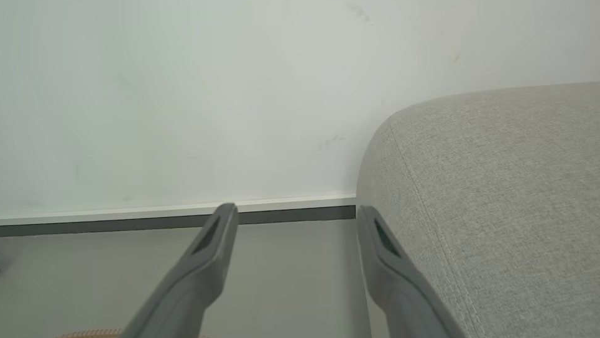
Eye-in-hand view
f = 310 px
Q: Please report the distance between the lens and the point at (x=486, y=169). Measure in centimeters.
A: Around 25.7 centimeters.
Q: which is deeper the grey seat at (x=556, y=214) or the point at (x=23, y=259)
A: the point at (x=23, y=259)
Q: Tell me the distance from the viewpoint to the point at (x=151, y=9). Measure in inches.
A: That's 19.5 inches.
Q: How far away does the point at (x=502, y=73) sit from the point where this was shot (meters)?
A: Roughly 0.520 meters.
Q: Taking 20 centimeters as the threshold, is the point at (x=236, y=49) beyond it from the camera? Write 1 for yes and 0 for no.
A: 1
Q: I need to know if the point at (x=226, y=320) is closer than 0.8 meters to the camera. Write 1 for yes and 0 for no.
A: 1
